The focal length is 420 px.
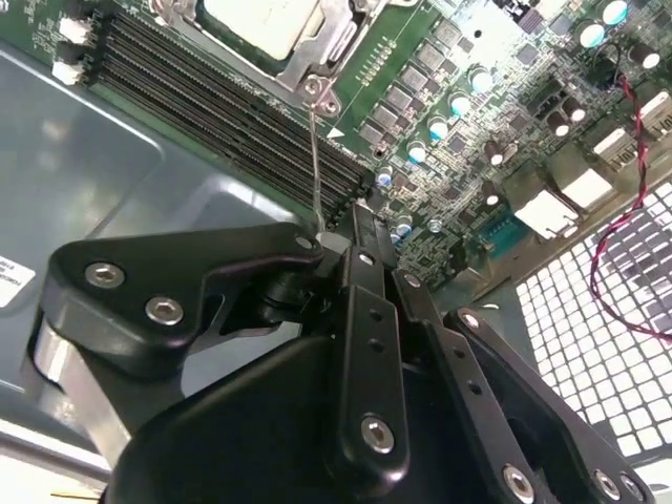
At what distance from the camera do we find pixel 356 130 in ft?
0.66

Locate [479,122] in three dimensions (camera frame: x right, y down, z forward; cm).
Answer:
(6.7, -5.9, 19.2)

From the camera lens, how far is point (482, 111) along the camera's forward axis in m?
0.19

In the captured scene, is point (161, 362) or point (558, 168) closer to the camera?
point (161, 362)

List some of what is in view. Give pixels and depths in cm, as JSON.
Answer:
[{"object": "thin lever", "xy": [316, 158], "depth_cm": 20.8}]

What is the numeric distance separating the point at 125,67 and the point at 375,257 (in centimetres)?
15.6

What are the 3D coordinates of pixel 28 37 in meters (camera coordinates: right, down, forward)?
(-0.143, -0.100, 0.193)

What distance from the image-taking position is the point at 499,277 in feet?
0.70

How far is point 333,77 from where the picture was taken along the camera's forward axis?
0.18 metres

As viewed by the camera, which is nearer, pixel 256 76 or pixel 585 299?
pixel 585 299

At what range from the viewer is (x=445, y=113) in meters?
0.19

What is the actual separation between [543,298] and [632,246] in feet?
0.14

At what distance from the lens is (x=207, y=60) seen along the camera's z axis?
18.8 cm

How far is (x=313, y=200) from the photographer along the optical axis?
0.23 m

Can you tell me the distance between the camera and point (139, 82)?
0.20m

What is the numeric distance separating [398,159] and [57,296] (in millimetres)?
171

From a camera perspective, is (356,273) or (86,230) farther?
(86,230)

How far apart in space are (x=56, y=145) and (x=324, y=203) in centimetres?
12.7
